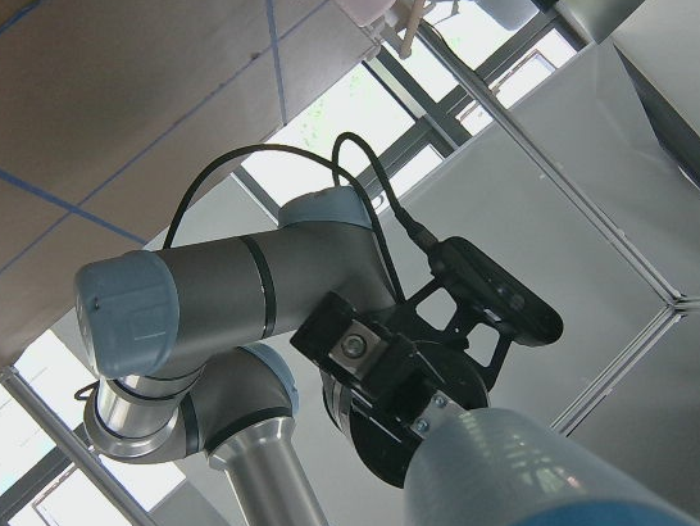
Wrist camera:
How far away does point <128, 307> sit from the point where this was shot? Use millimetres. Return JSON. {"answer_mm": 349}
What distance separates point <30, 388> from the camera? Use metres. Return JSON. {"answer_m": 1.228}
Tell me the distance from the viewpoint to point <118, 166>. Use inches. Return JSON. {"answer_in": 35.2}
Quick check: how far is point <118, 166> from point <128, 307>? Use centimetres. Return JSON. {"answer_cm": 60.9}
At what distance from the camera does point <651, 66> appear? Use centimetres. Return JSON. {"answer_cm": 272.5}
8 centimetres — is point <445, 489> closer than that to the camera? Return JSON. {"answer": false}
